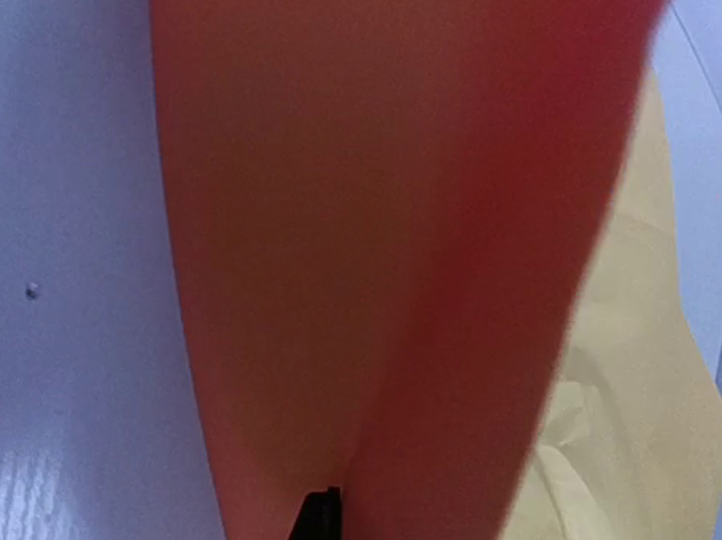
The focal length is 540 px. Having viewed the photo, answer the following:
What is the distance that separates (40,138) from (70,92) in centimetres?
1.4

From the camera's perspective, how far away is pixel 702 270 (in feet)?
1.65

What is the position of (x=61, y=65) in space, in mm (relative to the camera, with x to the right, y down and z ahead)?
(-74, -49, 112)

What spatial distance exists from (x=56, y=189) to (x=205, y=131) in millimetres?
41

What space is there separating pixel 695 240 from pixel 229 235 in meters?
0.50

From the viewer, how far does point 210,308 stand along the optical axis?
0.461 feet

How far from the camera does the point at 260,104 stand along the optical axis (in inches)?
5.10

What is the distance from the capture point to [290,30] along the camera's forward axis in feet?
0.41

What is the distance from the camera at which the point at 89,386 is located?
12.5 cm

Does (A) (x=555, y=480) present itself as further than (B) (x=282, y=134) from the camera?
Yes

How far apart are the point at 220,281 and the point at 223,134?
0.04 m

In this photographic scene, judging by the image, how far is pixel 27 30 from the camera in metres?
0.10

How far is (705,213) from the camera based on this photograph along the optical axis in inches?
19.66

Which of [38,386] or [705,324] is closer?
[38,386]

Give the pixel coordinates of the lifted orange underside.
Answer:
(390, 181)

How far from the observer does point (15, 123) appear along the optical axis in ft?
0.35

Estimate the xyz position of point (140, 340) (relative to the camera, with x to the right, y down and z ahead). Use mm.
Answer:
(-58, 19, 134)
